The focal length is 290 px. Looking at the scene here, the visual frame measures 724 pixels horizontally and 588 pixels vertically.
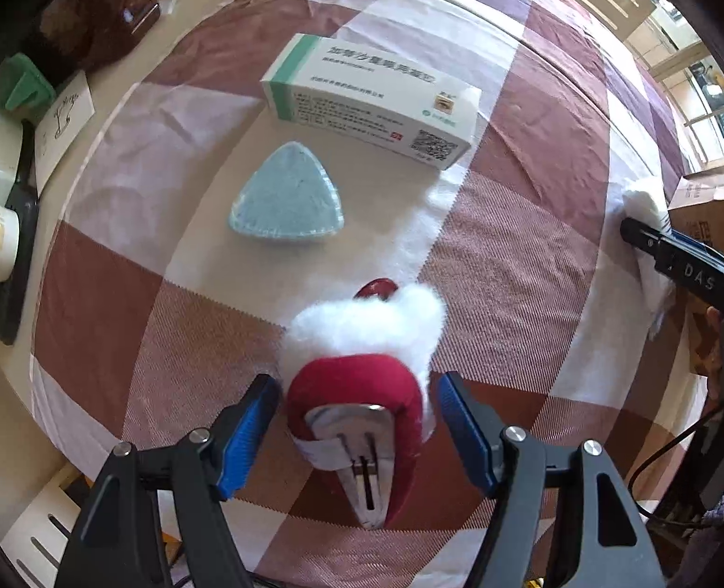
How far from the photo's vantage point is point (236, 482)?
0.064 meters

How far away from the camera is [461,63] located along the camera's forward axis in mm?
130

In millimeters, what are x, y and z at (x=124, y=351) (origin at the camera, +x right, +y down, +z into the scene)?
(-122, 29, 109)

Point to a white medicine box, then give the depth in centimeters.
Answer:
[370,99], 9.3 centimeters

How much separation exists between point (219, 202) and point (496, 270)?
0.442 feet

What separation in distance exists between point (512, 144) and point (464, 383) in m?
0.134

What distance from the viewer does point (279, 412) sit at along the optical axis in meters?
0.119

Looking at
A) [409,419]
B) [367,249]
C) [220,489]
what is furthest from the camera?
[367,249]

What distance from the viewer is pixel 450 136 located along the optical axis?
0.098m

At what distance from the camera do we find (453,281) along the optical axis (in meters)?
0.128

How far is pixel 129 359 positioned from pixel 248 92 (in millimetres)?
152

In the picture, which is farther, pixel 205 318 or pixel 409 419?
pixel 205 318

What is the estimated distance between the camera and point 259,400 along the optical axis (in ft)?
0.303

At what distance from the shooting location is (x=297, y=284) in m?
0.120

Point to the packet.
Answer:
[647, 207]

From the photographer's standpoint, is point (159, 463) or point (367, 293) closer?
point (159, 463)

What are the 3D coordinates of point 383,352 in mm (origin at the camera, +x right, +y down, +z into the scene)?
(6, 17, 83)

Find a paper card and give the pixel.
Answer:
(64, 119)

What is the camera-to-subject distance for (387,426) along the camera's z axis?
75mm

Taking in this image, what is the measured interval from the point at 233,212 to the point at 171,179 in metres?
0.057
